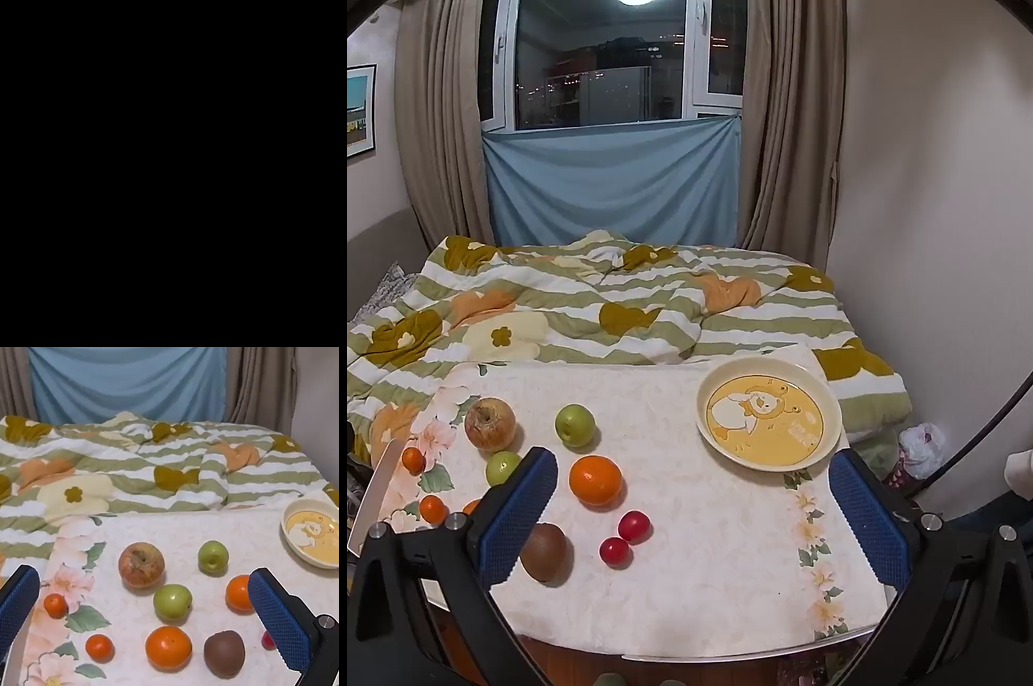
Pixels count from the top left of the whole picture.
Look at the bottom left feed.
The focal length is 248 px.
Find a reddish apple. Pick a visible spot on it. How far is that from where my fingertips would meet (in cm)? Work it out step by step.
Where the fingertips would meet: at (144, 562), depth ~ 13.1 cm
Reddish apple: at (141, 564), depth ~ 35.3 cm
Ahead = object depth - fingertip depth = 35.3 - 13.1 = 22.2 cm
Right of the fingertips ~ -0.4 cm
Down from the fingertips ~ 6.4 cm
Total distance = sqrt(ahead**2 + right**2 + down**2) = sqrt(22.2**2 + (-0.4)**2 + 6.4**2) = 23.1 cm
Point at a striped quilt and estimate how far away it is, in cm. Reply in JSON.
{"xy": [107, 477], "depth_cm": 90.6}
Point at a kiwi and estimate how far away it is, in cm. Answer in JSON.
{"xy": [224, 653], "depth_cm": 24.7}
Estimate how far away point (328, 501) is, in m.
0.50
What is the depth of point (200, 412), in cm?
162.9
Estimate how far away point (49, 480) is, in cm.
92.0
